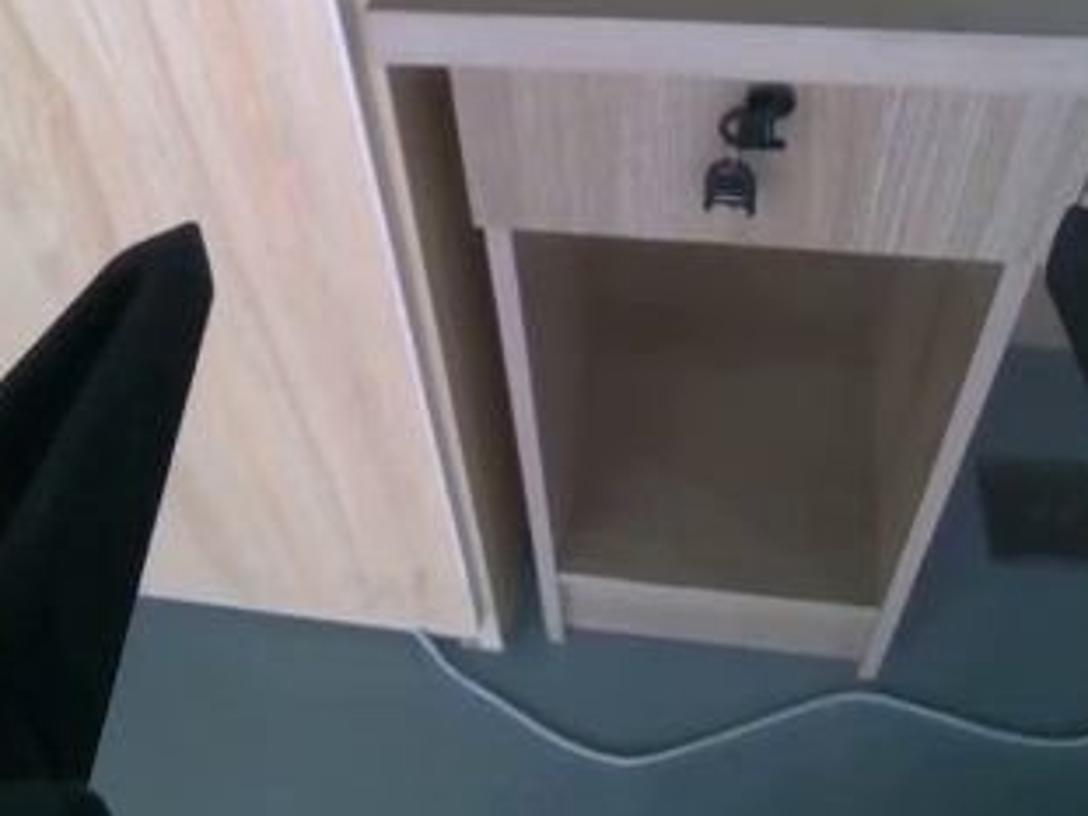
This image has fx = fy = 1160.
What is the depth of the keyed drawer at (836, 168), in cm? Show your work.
Real span ~ 28.1 cm
Endpoints: (463, 150), (1081, 181)
Span in the image = sqrt((1081 - 463)**2 + (181 - 150)**2) = 619 px
Depth = focal length * real span / span in the image = 1160 * 28.1 / 619 = 52.7 cm
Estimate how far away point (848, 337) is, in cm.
103.1
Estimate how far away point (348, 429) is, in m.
0.726
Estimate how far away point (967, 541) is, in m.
1.035
